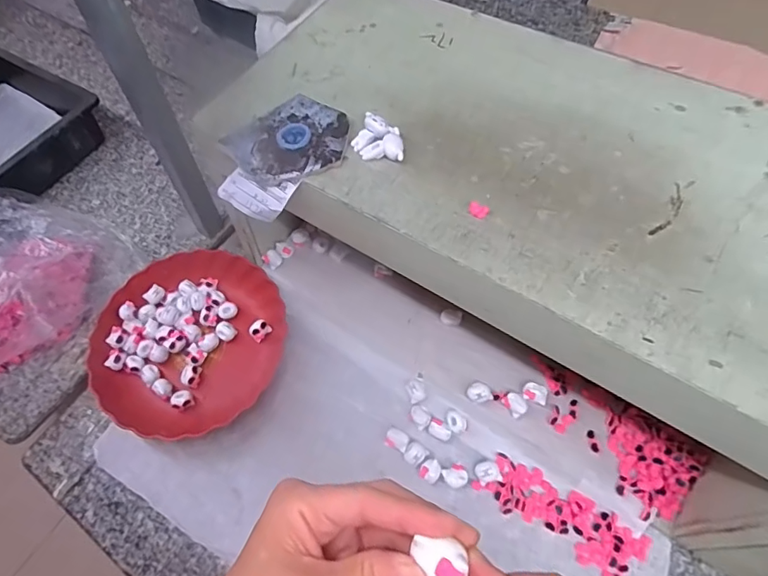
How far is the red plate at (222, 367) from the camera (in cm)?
64.2
